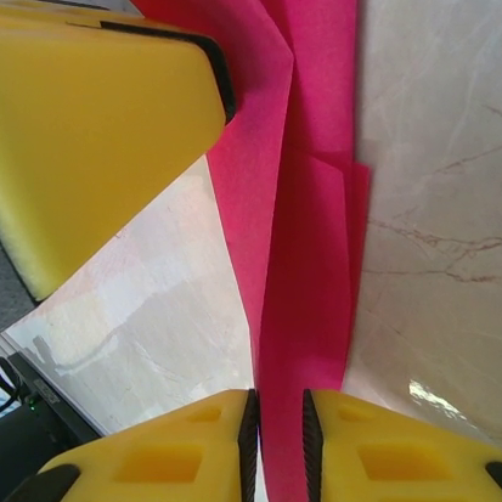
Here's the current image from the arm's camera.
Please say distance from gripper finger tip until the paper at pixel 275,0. I'd put it at 0.073 m.
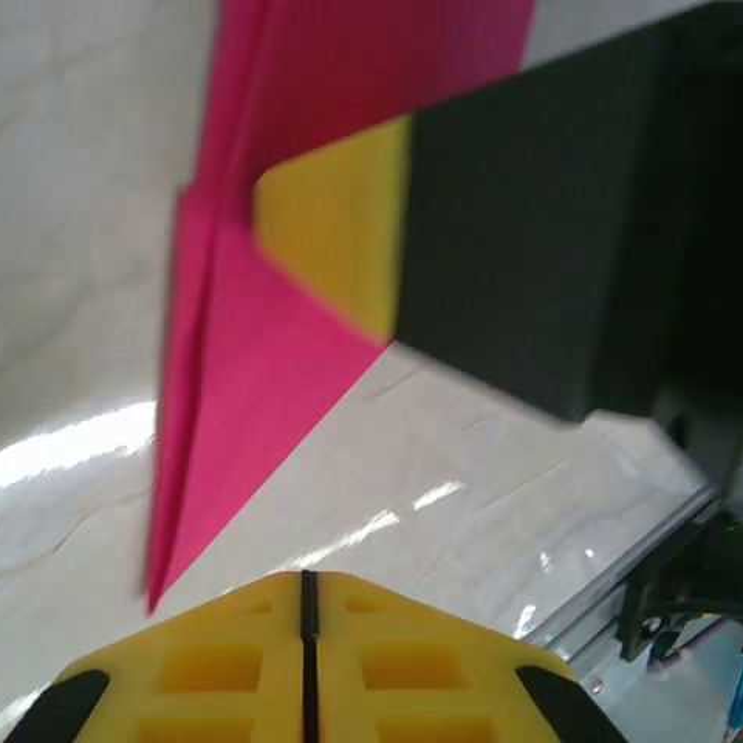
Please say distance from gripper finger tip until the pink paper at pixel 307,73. I'd put it at 0.103 m.
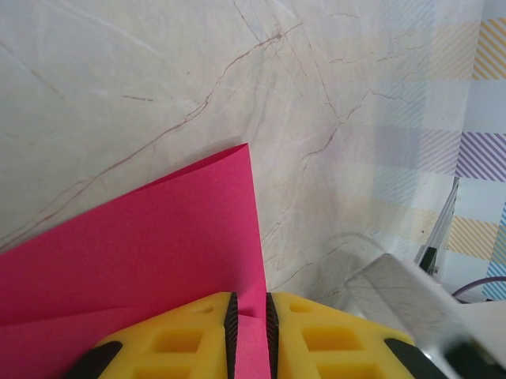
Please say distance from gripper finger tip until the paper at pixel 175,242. I'd put it at 0.034 m.
